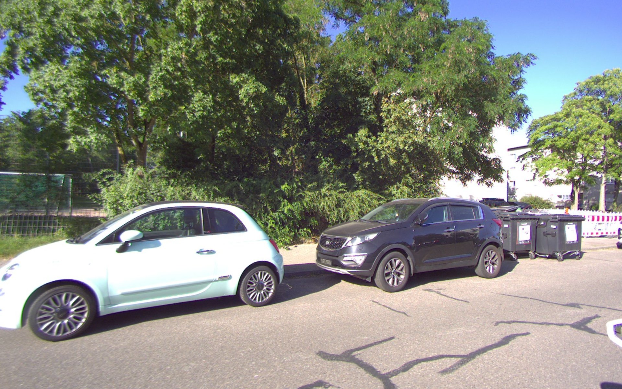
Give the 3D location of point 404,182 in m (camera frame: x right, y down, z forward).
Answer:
(3.38, -0.53, 11.79)

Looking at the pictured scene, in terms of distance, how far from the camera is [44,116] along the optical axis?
914 cm

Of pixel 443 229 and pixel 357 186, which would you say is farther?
pixel 357 186

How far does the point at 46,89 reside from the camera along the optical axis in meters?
6.40

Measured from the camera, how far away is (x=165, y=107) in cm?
740

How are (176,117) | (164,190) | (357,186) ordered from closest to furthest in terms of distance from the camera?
(176,117), (164,190), (357,186)

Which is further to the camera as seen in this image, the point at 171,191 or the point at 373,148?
the point at 373,148

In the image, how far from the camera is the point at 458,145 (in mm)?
12539

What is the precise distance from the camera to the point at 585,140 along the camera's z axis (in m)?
32.6

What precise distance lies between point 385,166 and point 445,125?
2651mm

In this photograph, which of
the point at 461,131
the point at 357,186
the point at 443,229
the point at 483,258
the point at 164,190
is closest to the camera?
the point at 443,229

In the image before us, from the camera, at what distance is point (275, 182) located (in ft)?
34.7

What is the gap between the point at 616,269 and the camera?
7.45m

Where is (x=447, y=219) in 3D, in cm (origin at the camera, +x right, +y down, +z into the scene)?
(266, 43, 633)

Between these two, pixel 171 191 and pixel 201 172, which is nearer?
pixel 171 191

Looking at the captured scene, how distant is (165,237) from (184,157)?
11.5 meters

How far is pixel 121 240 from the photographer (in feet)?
12.3

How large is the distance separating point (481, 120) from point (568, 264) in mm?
5554

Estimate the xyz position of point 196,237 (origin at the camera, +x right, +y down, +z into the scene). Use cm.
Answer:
(-156, 52, 424)

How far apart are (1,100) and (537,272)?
172 ft

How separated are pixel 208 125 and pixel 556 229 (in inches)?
393

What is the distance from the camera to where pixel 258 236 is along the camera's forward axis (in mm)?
4748

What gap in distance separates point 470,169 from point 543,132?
4244cm
